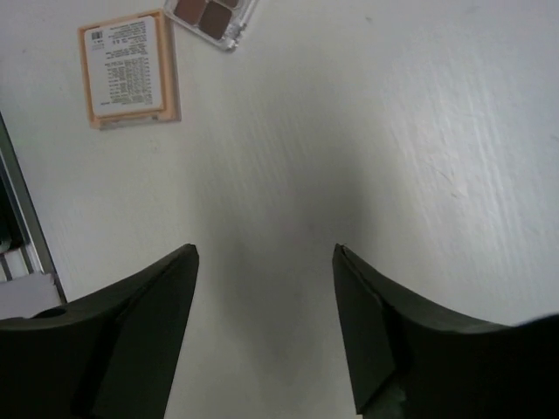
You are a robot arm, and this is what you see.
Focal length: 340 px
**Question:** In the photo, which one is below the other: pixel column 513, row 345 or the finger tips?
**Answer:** pixel column 513, row 345

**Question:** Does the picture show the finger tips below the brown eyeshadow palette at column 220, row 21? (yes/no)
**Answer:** yes

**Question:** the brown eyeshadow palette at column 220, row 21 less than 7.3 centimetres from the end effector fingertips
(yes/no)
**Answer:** no

